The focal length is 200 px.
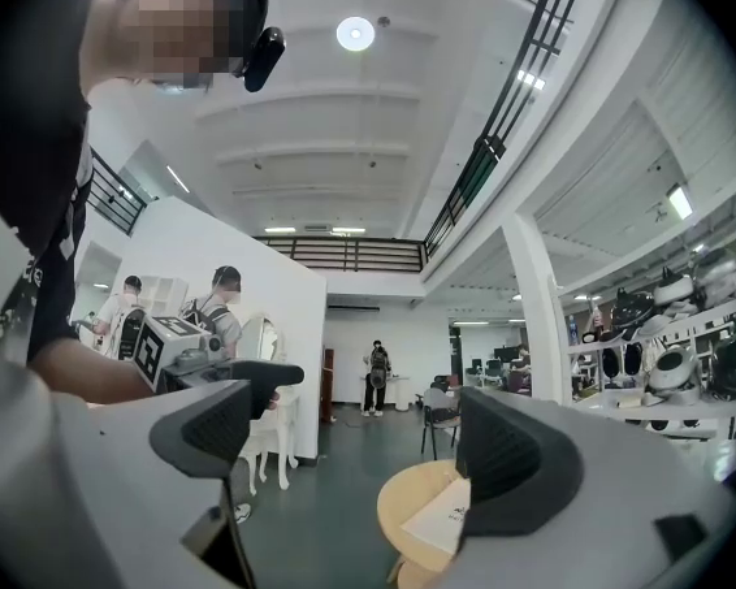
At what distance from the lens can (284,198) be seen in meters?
5.745

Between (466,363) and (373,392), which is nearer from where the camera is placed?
(373,392)

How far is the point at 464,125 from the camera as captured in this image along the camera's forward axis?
3539 mm

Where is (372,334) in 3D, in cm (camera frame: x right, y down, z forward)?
(11.4, 95.9, 463.6)

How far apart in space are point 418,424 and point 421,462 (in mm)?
1329

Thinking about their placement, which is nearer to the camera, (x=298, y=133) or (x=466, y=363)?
(x=298, y=133)

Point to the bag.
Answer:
(441, 519)

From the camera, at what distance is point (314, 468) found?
1.541m

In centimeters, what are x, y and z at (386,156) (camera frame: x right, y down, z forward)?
(53.9, -360.6, 454.4)

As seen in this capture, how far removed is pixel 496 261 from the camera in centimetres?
285.2

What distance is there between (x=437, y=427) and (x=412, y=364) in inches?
107.70

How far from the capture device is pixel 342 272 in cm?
384.0

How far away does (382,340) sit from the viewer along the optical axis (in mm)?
4619

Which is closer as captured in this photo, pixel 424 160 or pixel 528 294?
pixel 528 294

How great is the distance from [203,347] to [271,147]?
19.438 ft

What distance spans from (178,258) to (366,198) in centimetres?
533.7

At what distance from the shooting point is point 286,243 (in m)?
4.042

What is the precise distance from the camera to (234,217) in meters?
5.936
